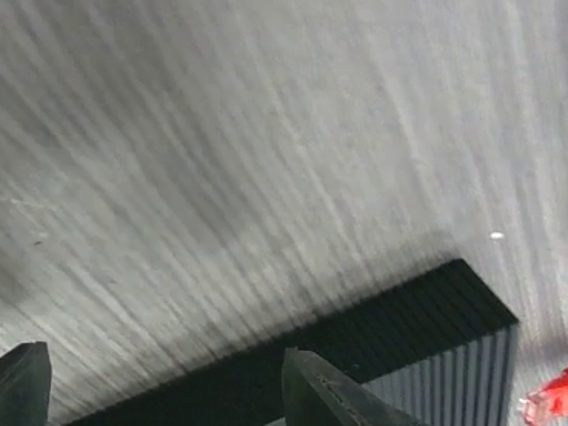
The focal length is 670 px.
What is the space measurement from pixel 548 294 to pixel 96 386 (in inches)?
5.91

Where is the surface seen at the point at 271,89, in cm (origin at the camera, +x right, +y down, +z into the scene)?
(-0.3, -2.6, 14.6)

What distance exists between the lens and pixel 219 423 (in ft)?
0.565

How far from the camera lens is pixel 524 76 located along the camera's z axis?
174 mm

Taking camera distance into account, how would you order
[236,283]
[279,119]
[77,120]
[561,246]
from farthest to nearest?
[561,246]
[236,283]
[279,119]
[77,120]

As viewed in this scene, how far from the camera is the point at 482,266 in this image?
211mm

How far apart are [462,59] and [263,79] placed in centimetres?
4.9

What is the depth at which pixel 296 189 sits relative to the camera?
0.164 meters

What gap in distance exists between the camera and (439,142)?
0.174 metres

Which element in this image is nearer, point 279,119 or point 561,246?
point 279,119

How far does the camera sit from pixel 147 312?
166 mm

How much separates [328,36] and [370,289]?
7.9 centimetres

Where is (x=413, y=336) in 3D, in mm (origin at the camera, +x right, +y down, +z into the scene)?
(34, 34, 185)

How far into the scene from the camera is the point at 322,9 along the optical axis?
0.463ft

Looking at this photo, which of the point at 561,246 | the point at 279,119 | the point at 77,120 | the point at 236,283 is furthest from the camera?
the point at 561,246

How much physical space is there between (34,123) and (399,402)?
0.401ft

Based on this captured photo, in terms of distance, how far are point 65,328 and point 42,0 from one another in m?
0.080

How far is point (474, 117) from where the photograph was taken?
0.175m

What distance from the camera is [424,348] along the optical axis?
182 millimetres

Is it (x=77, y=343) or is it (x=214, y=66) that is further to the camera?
(x=77, y=343)

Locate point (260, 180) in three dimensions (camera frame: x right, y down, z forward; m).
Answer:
(-0.006, -0.007, 0.158)

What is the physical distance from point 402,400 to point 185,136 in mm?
97
